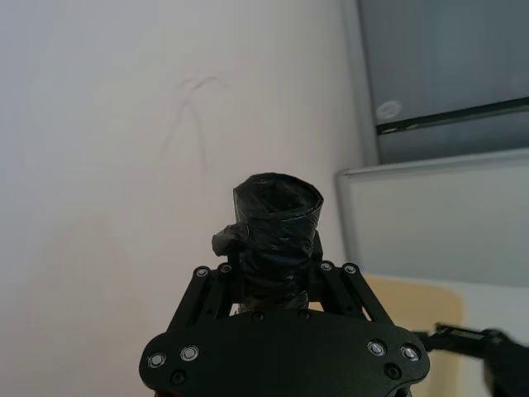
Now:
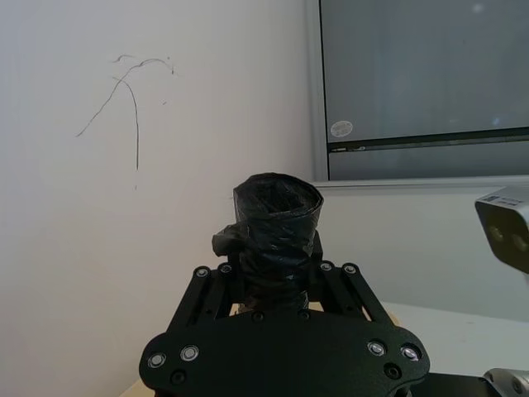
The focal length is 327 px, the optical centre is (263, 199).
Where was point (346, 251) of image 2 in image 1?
[402, 233]
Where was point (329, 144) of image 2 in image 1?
[377, 126]
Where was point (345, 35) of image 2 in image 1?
[386, 13]
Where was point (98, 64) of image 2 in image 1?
[166, 92]
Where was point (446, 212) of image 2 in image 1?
[508, 186]
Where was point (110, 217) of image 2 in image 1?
[186, 221]
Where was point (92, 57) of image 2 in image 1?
[161, 87]
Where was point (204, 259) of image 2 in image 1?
hidden
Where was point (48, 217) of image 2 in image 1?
[140, 226]
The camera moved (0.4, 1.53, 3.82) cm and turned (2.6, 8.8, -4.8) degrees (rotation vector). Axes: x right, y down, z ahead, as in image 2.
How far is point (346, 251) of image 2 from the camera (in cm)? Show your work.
Same point in image 1: (402, 233)
Lens distortion: small
With the camera's turn undone = (402, 233) rotated by (-2.6, -8.8, 4.8) degrees = (343, 255)
Parallax in y = 255 − 251 = 4 px, too small to triangulate
Estimated depth ≈ 71.8 cm
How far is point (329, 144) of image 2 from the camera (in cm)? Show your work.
Same point in image 1: (377, 126)
Lens distortion: small
With the camera's turn undone = (377, 126) rotated by (-2.6, -8.8, 4.8) degrees = (327, 151)
Parallax in y = 151 − 144 = 7 px, too small to triangulate
Estimated depth ≈ 93.9 cm
